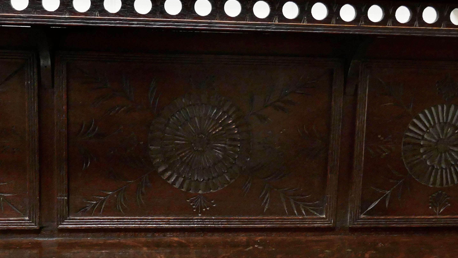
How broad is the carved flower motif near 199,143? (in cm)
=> That'd be about 18.2 cm.
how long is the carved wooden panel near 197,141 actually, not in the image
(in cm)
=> It's 51.0 cm long.
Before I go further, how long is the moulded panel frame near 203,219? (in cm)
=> 51.0 cm, roughly.
